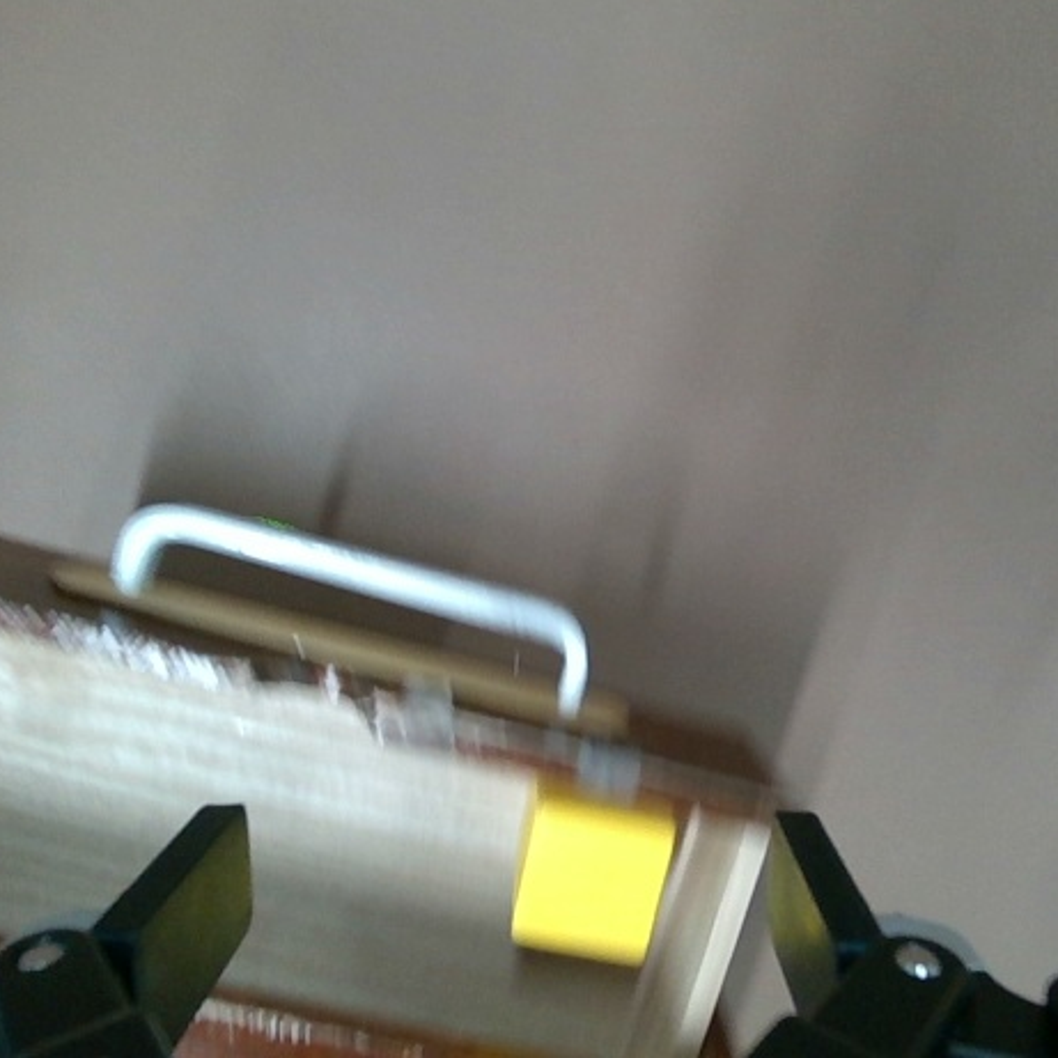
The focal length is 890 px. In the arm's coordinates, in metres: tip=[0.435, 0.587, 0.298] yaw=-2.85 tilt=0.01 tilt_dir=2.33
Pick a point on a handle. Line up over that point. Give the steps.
Handle: pixel (522, 616)
Spot straight below the gripper: (540, 626)
Error right in the image ≈ -0.007 m
Error up in the image ≈ 0.005 m
Image right, in the arm's axes = (cos(yaw), sin(yaw)) = (cos(-2.85), sin(-2.85)) = (-0.958, -0.287)
Image up, in the arm's axes = (-sin(yaw), cos(yaw)) = (0.287, -0.958)
Move = error right × image right + error up × image up = -0.007 × (-0.958, -0.287) + 0.005 × (0.287, -0.958) = (0.008, -0.003) m
New position = tip + move = (0.435, 0.587) + (0.008, -0.003) = (0.443, 0.584) m
Length of the move = √(0.008² + (-0.003)²) = 0.009 m
Lined up already (within 0.02 m)? 0.009 < 0.02, so yes
